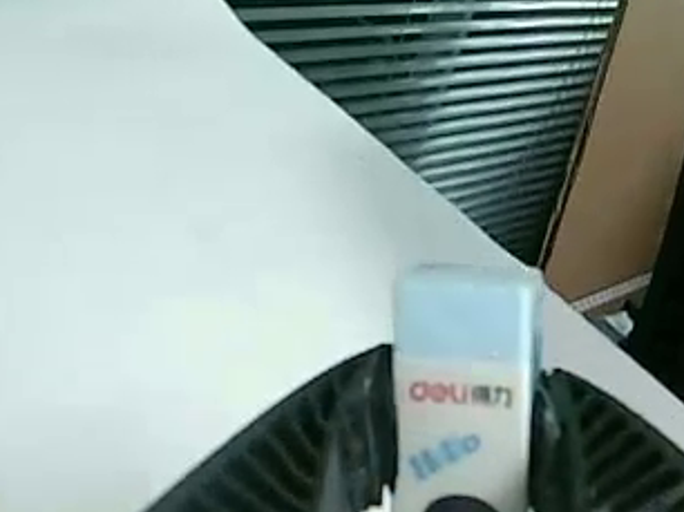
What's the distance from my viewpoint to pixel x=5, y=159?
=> Approx. 49.7cm
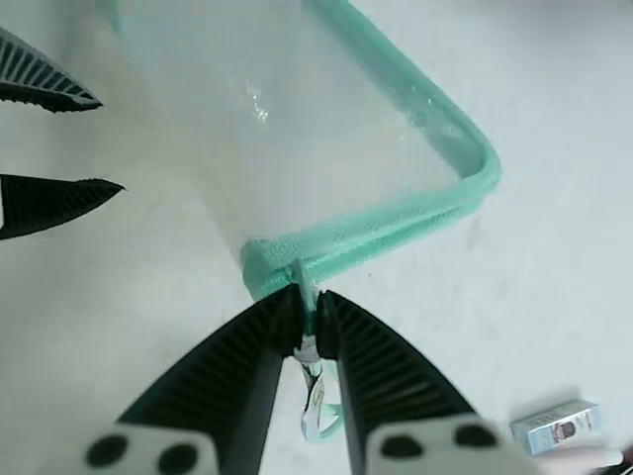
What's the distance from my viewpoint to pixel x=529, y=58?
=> Approx. 32.8cm
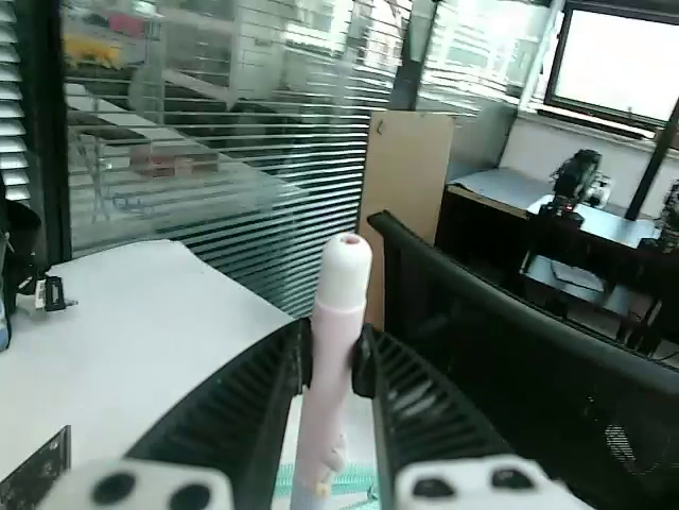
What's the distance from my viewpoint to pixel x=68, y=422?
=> Approx. 44.6cm
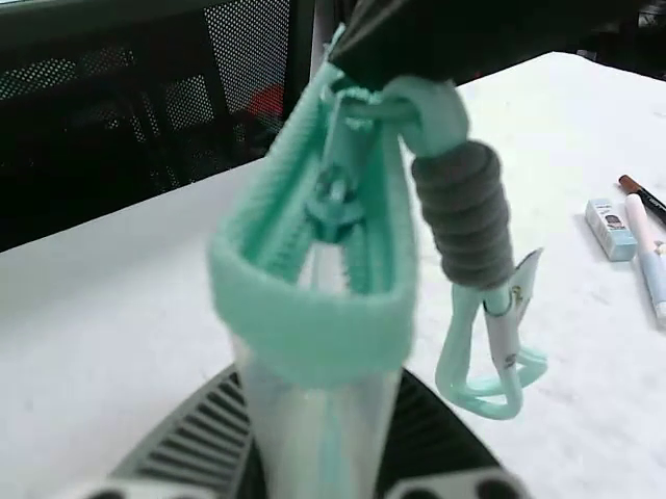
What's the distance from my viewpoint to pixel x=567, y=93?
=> Approx. 57.6cm
